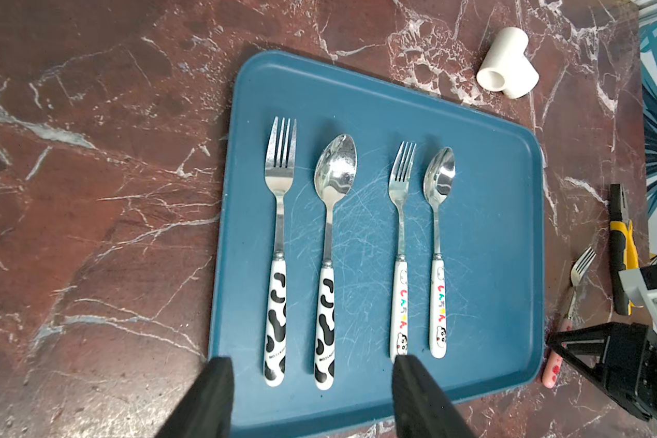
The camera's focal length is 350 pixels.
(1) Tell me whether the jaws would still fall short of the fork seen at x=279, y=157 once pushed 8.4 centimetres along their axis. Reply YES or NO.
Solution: YES
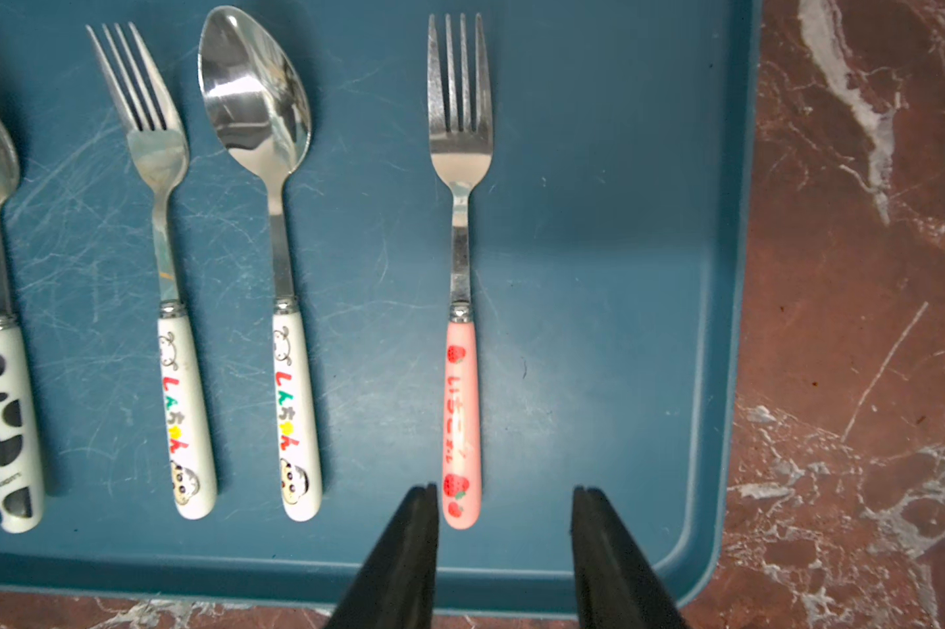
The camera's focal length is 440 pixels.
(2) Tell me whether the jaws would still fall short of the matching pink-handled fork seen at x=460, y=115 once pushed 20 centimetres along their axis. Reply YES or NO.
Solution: NO
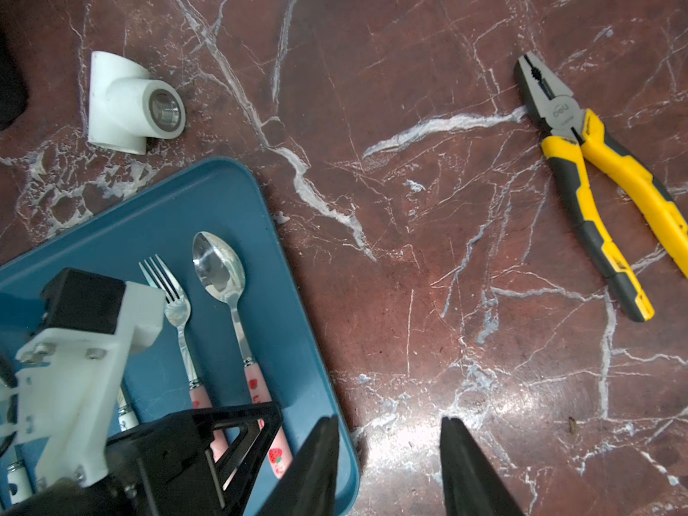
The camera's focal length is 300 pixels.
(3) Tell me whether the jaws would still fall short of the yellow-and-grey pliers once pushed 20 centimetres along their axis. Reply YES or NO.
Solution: NO
